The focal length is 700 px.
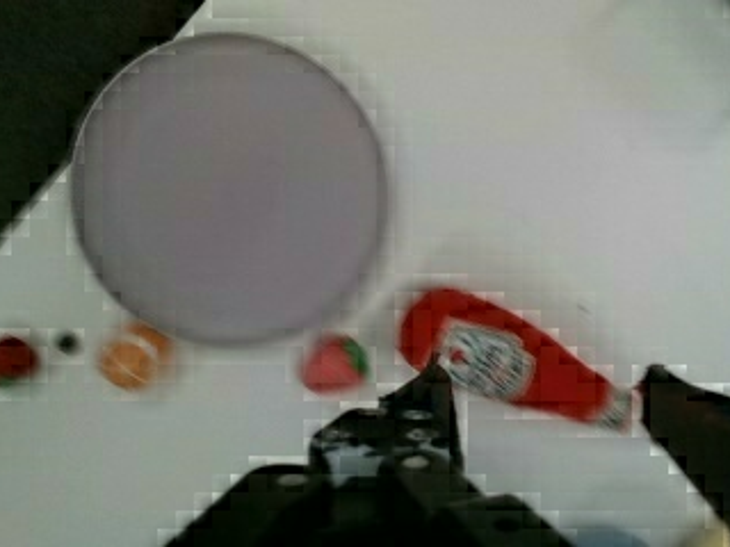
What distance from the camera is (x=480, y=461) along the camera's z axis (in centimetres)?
56.6

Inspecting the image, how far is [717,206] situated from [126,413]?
1.628 feet

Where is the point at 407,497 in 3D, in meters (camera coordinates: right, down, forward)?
(0.006, 0.031, 0.098)

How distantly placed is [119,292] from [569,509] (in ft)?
1.303

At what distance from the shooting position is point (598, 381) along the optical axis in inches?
20.51

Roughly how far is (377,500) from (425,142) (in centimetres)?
47.0

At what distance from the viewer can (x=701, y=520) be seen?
1.829ft

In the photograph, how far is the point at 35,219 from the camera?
574 mm

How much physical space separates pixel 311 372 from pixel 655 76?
0.359m

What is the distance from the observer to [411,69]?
1.808 ft

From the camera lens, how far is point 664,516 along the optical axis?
1.833 feet

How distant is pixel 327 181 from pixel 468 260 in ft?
0.421

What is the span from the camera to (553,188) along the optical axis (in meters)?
0.547

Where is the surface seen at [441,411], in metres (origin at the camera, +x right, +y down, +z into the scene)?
(0.014, 0.025, 0.129)

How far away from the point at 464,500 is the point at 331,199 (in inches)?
18.85

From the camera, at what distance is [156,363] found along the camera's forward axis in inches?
22.38

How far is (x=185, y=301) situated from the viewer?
56.8cm

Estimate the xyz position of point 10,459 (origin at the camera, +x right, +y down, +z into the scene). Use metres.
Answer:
(-0.277, 0.146, 0.576)
